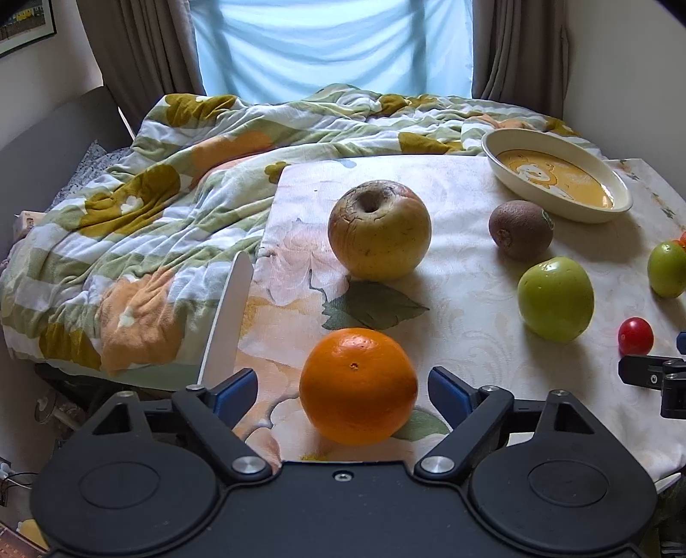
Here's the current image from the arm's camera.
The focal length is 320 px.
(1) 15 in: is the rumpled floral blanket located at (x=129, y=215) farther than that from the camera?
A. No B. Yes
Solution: B
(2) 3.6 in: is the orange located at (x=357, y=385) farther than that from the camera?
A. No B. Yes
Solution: B
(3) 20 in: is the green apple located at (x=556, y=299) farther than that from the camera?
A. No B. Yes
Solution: A
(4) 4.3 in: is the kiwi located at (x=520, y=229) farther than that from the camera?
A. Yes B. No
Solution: A
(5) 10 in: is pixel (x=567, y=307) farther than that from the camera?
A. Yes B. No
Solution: B
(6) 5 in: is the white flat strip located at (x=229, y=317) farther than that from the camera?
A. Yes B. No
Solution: A
